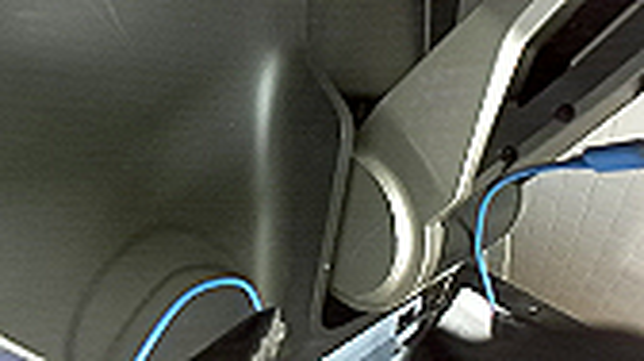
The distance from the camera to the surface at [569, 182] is 44.0 inches.
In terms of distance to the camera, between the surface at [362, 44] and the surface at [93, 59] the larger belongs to the surface at [362, 44].
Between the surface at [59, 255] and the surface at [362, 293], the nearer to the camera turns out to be the surface at [59, 255].
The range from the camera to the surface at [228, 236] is 8.7 inches.
